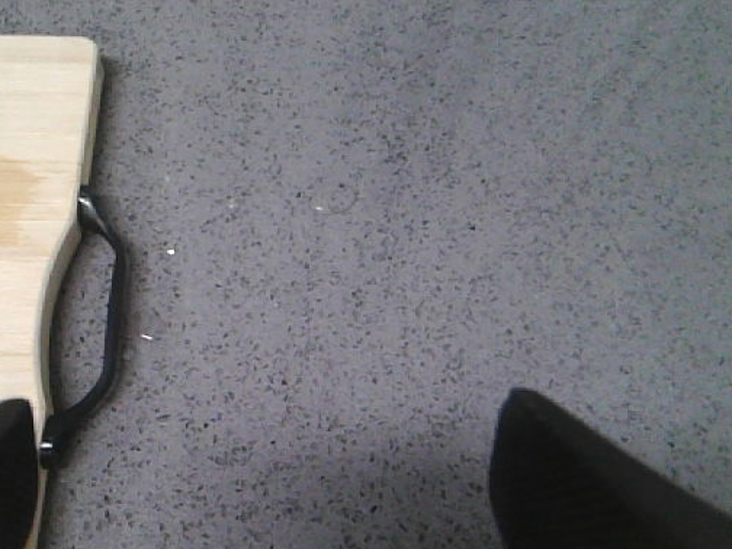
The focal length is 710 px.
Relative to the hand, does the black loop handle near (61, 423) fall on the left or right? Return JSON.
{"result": "left"}
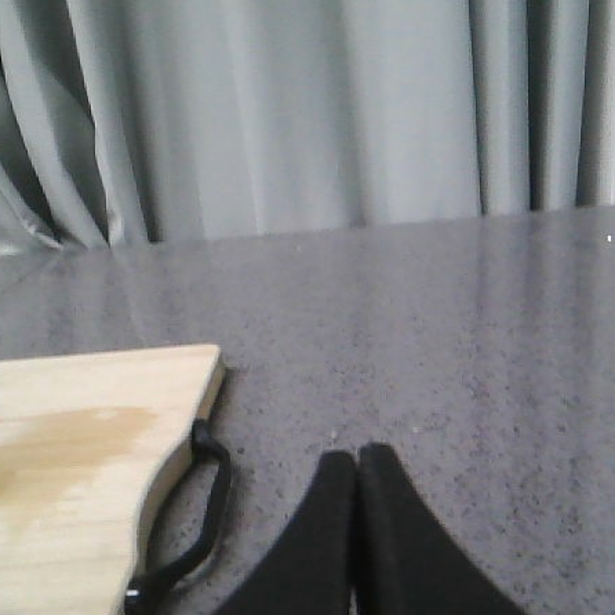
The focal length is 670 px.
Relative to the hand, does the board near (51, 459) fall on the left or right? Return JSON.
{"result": "left"}
